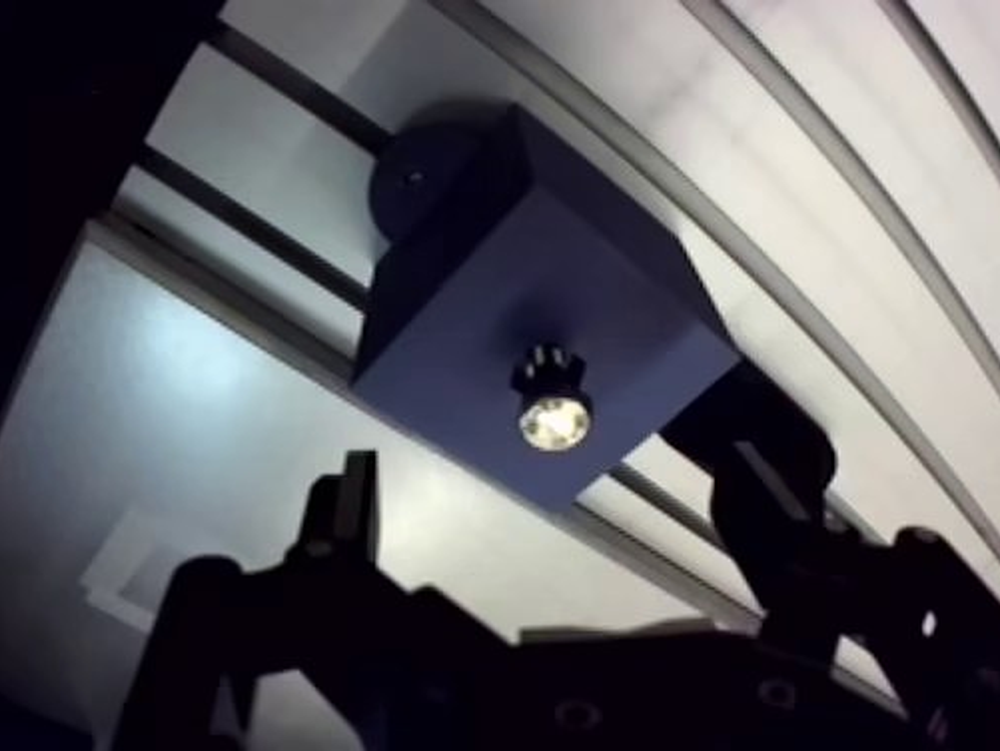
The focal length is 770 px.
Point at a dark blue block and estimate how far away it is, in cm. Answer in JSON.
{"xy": [537, 262], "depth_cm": 17.7}
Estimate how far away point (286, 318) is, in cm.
27.3
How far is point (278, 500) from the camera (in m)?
0.312
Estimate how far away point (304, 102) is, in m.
0.229
